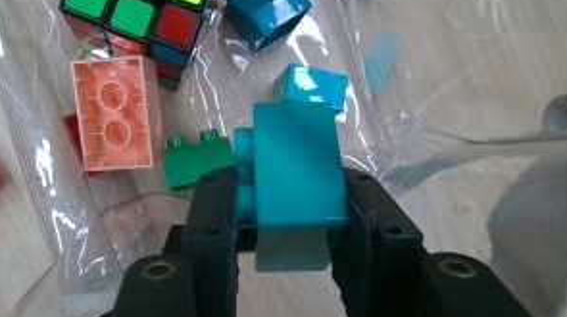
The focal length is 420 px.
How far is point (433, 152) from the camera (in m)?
0.257
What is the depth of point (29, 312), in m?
0.211
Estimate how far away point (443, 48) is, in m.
0.262
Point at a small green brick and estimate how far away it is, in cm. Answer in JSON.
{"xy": [197, 162], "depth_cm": 18.5}
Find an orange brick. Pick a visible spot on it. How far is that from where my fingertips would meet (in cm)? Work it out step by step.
Where the fingertips would meet: pixel (282, 203), depth ~ 11.2 cm
Orange brick: pixel (116, 116), depth ~ 18.3 cm
Ahead = object depth - fingertip depth = 18.3 - 11.2 = 7.1 cm
Right of the fingertips ~ -6.7 cm
Down from the fingertips ~ -3.3 cm
Total distance = sqrt(ahead**2 + right**2 + down**2) = sqrt(7.1**2 + (-6.7)**2 + (-3.3)**2) = 10.3 cm
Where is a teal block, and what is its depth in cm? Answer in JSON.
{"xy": [291, 177], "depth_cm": 9.4}
